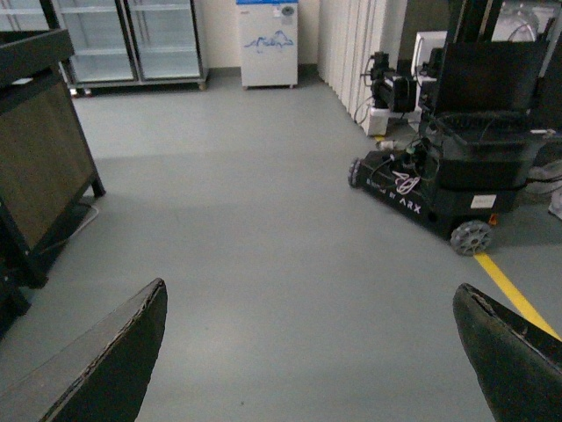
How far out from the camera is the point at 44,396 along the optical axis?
0.060 metres

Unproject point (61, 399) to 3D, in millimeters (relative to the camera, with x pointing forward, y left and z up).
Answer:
(60, 38, -32)

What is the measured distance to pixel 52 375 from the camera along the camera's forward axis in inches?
2.53

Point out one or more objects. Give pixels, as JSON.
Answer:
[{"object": "small white cabinet", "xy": [265, 40]}]

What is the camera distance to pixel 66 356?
0.069m

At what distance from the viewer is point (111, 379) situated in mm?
73

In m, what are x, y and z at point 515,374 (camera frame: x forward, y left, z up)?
(0.077, -0.052, -0.035)

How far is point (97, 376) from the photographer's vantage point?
0.224 ft

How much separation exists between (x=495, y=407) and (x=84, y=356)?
9.4 centimetres

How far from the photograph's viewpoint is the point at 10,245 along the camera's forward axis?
108.0 centimetres

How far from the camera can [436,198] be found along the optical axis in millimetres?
1189

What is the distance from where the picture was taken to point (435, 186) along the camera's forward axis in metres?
1.172
